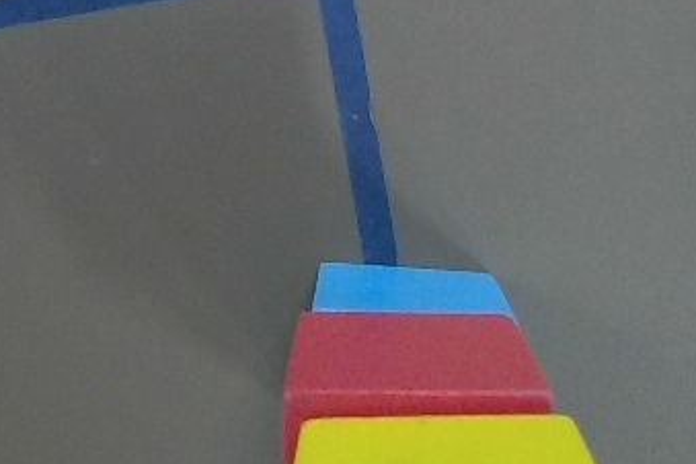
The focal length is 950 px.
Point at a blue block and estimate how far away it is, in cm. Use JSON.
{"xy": [348, 284], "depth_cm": 25.6}
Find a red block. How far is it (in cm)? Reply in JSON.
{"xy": [356, 364], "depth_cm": 19.5}
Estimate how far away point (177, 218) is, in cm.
27.5
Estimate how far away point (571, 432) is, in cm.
16.8
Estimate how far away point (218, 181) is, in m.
0.274
